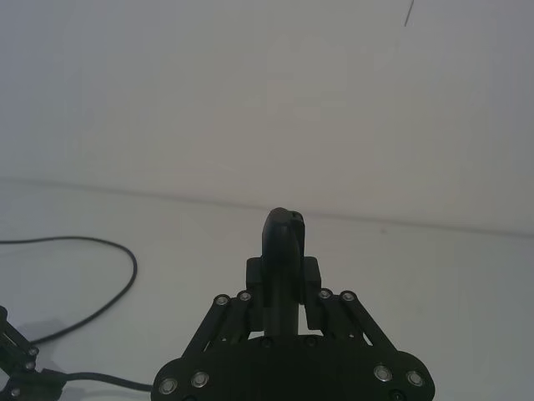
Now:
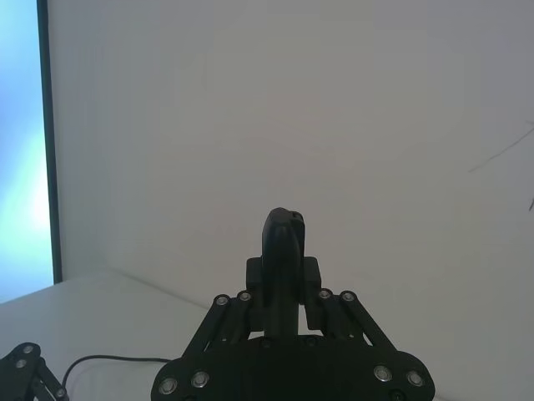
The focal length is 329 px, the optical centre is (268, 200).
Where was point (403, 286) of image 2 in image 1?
[308, 118]
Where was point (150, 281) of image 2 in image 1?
[52, 175]
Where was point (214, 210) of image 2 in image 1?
[105, 76]
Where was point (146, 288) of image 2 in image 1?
[49, 181]
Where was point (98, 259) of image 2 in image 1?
out of view
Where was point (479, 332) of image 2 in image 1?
[374, 148]
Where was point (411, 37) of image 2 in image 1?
out of view
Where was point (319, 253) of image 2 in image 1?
[226, 102]
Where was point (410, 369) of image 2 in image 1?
on the gripper
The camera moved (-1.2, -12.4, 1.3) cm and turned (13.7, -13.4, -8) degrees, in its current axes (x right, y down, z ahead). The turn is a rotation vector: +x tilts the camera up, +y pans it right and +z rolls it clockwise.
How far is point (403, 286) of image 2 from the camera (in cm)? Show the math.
In image 1: (308, 118)
Lens distortion: small
Corrected for the turn = (308, 118) rotated by (-13.7, 13.4, 8) degrees = (394, 208)
Parallax in y = 208 - 286 = -78 px
Pixels from centre = 208 - 200 = 8 px
Depth = (focal length × move down - pixels from centre × move ahead) / parallax = (329 × (-12.4) - 8 × 1.3) / (-78) = (-4079.6 - 10.4) / (-78) = -4090 / (-78) = 52.4 cm
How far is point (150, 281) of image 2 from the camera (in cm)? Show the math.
In image 1: (52, 175)
Lens distortion: small
Corrected for the turn = (52, 175) rotated by (-13.7, 13.4, 8) degrees = (148, 231)
Parallax in y = 231 - 281 = -50 px
Pixels from centre = 231 - 200 = 31 px
Depth = (focal length × move down - pixels from centre × move ahead) / parallax = (329 × (-12.4) - 31 × 1.3) / (-50) = (-4079.6 - 40.3) / (-50) = -4119.9 / (-50) = 82.4 cm
